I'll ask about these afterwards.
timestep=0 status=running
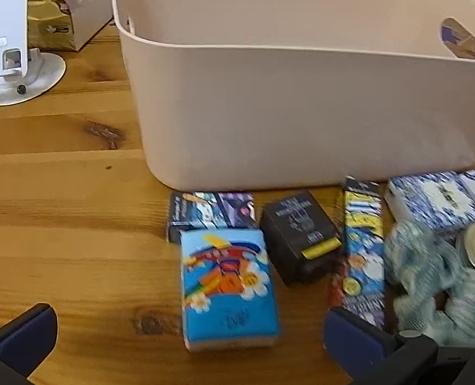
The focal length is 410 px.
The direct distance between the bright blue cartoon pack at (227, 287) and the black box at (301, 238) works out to 47mm.
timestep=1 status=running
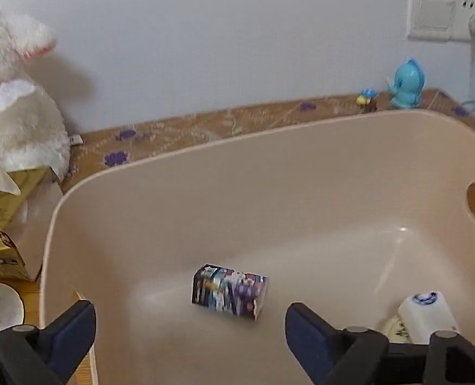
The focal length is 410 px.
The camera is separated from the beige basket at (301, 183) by 300mm.
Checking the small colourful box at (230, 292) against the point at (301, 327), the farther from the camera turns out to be the small colourful box at (230, 292).
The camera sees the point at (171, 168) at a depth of 257mm.
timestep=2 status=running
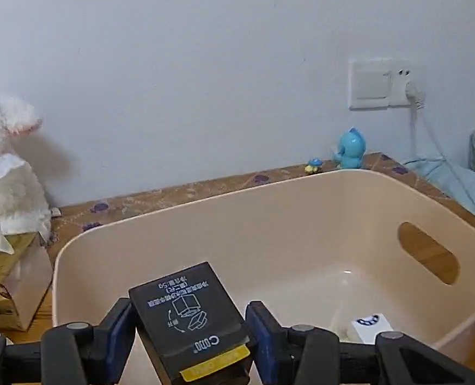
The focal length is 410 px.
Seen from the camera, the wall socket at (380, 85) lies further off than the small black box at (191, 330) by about 543mm.
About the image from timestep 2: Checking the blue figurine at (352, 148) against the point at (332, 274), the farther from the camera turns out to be the blue figurine at (352, 148).
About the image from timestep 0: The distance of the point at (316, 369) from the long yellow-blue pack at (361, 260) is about 65mm.
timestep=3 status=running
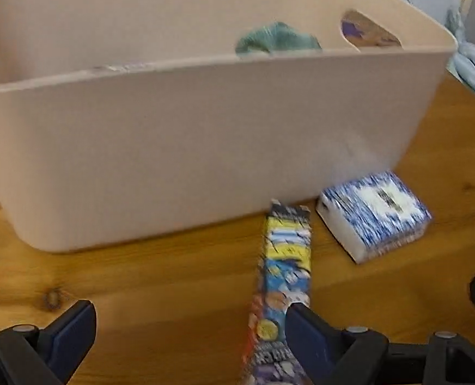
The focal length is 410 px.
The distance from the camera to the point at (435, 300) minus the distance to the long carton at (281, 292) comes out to 33mm.
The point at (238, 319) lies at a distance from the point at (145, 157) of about 95mm.
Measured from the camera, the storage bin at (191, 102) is 157mm away.
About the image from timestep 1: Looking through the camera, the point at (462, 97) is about 636mm away.
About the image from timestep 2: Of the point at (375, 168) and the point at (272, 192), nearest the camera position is the point at (272, 192).
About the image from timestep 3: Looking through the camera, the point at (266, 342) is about 172mm away.
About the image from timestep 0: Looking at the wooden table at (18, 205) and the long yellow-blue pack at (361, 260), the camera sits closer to the long yellow-blue pack.
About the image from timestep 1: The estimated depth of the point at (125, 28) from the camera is 456mm.
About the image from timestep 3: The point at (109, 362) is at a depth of 176mm.
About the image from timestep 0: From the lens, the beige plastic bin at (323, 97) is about 204mm away.
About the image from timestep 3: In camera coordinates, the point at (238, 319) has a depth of 203mm.
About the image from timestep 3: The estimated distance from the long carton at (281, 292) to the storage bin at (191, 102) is 98mm.
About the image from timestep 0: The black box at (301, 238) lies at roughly 216mm from the camera.
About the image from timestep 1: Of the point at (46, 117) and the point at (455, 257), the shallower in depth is the point at (455, 257).
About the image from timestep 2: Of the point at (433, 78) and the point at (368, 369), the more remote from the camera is the point at (433, 78).
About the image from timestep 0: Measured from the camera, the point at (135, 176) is 279mm away.
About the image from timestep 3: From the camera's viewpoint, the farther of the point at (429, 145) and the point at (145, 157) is the point at (429, 145).
